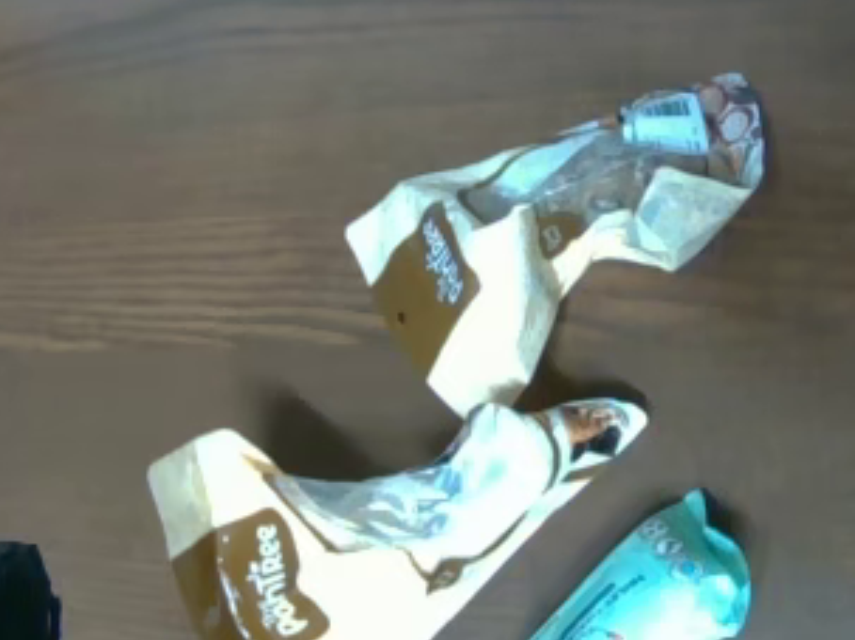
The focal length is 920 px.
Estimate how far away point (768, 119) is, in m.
0.468
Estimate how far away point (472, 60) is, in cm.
53.3
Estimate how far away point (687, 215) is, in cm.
40.5
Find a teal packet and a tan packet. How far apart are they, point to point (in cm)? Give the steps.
Teal packet: pixel (658, 601), depth ≈ 35.5 cm
Tan packet: pixel (483, 235), depth ≈ 42.3 cm
Difference in the image plane ≈ 16.0 cm
Depth difference = 42.3 - 35.5 = 6.8 cm
Total distance = √(difference in the image plane² + depth difference²) = √(16.0² + 6.8²) = 17.4 cm
